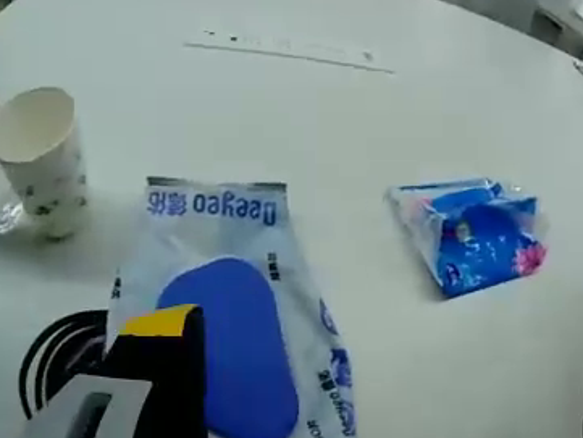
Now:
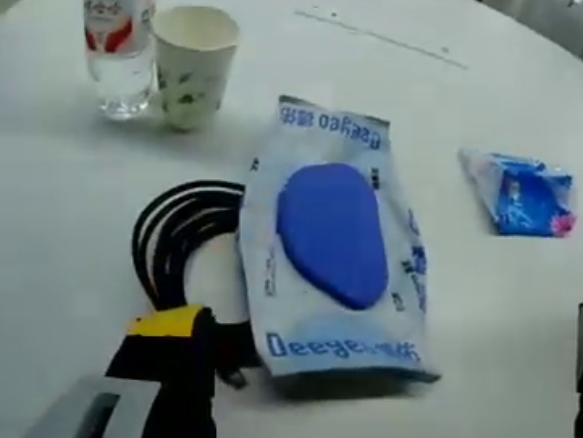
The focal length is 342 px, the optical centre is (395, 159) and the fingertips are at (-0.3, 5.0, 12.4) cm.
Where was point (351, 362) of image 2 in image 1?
out of view
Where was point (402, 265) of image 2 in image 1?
[319, 379]
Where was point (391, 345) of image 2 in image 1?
out of view
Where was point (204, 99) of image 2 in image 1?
[60, 205]
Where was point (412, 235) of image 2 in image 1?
[328, 335]
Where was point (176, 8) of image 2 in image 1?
[17, 98]
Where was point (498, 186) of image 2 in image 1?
[437, 239]
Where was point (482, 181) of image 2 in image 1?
[417, 232]
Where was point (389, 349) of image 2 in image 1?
out of view
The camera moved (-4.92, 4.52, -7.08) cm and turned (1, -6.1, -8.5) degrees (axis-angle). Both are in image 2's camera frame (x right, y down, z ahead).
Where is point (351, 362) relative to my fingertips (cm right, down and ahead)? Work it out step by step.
Same point in image 1: out of view, so can't triangulate
Depth by eye ≈ 14.2 cm
Right of the camera ≈ -2.1 cm
Down from the camera ≈ 9.7 cm
From the fingertips = (right, down, depth) − fingertips = (-2.1, 9.7, 14.2) − (-0.3, 5.0, 12.4) = (-1.8, 4.7, 1.8) cm
Is that point where the fingertips would close? no
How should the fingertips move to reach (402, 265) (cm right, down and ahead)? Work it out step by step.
Same point in image 1: (319, 379)
Lens distortion: too large to triangulate
Depth by eye ≈ 23.0 cm
Right of the camera ≈ 0.5 cm
Down from the camera ≈ 7.4 cm
From the fingertips = (right, down, depth) − fingertips = (0.5, 7.4, 23.0) − (-0.3, 5.0, 12.4) = (0.8, 2.4, 10.6) cm
Is that point where the fingertips would close? no
